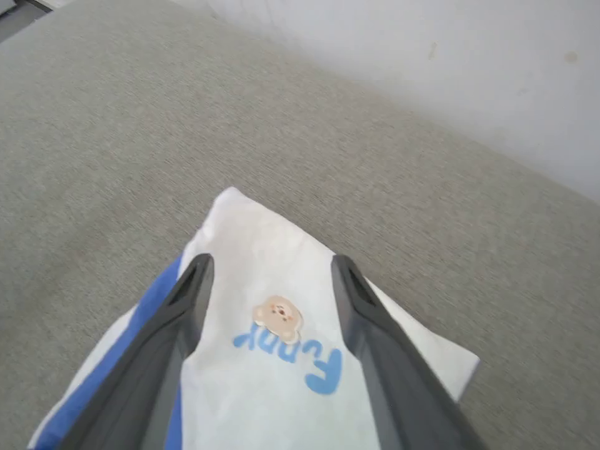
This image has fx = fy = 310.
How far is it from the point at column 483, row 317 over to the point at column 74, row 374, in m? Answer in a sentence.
The point at column 483, row 317 and the point at column 74, row 374 are 0.262m apart.

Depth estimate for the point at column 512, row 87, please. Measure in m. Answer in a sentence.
Judging by eye, the point at column 512, row 87 is 0.342m from the camera.

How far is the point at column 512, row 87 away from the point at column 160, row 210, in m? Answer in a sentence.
A string stretched from the point at column 512, row 87 to the point at column 160, row 210 would measure 0.377m.

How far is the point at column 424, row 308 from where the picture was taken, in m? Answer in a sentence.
Measured from the camera, the point at column 424, row 308 is 0.203m away.

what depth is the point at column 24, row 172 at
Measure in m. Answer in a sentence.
From where the picture was taken, the point at column 24, row 172 is about 0.251m away.

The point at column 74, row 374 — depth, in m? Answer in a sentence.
Measured from the camera, the point at column 74, row 374 is 0.182m away.

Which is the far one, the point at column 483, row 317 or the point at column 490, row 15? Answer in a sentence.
Comparing the point at column 483, row 317 with the point at column 490, row 15, the object at greater depth is the point at column 490, row 15.

